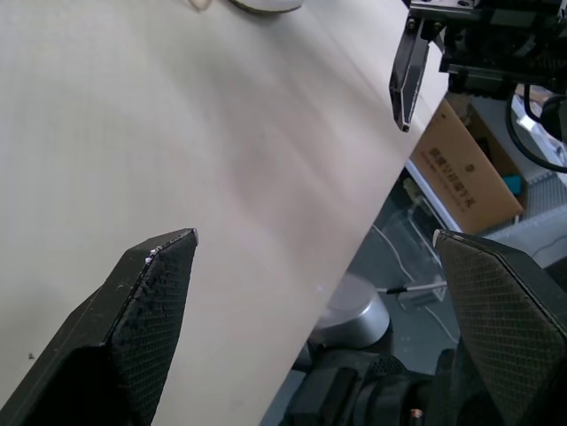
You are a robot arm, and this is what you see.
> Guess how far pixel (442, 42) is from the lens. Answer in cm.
Pixel (442, 42) lies at roughly 20.2 centimeters from the camera.
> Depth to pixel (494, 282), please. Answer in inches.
Relative to the camera, pixel (494, 282) sits at a depth of 2.9 inches.
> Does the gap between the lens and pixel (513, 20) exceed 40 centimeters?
No.
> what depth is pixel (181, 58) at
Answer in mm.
The depth of pixel (181, 58) is 202 millimeters.
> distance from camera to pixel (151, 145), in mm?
Pixel (151, 145) is at a depth of 163 millimeters.
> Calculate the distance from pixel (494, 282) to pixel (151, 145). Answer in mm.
A string stretched from pixel (494, 282) to pixel (151, 145) would measure 147 millimeters.
